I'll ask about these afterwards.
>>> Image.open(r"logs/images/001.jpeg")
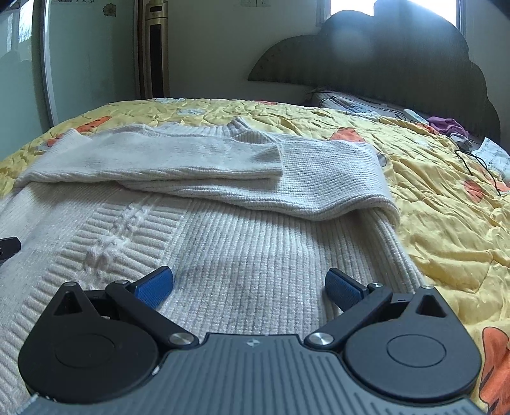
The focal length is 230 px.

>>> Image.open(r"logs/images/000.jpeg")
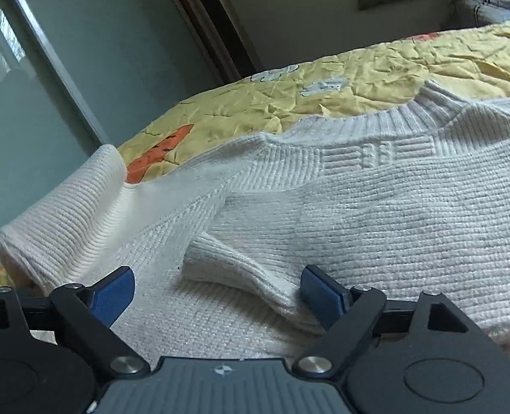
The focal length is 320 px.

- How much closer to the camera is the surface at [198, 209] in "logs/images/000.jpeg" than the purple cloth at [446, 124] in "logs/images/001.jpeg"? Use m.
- 0.51 meters
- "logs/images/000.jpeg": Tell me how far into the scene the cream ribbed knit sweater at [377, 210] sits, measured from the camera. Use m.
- 0.17 meters
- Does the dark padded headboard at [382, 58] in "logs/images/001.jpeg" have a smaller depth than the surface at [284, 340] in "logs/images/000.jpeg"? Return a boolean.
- false
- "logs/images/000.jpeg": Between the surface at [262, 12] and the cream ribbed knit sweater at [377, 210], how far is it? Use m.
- 1.30 meters
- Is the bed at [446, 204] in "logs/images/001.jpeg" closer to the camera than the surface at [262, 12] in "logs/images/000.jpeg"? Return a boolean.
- true
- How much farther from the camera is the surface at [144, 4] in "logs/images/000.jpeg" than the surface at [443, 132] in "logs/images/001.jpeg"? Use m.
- 0.31 meters
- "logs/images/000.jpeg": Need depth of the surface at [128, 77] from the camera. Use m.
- 1.00 meters
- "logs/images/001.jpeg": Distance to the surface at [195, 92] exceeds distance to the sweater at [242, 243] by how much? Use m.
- 1.14 meters
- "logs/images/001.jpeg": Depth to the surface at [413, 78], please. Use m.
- 1.06 meters
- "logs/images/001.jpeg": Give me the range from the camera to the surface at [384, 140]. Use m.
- 0.43 meters
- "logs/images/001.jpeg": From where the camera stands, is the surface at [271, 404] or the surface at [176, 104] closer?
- the surface at [271, 404]
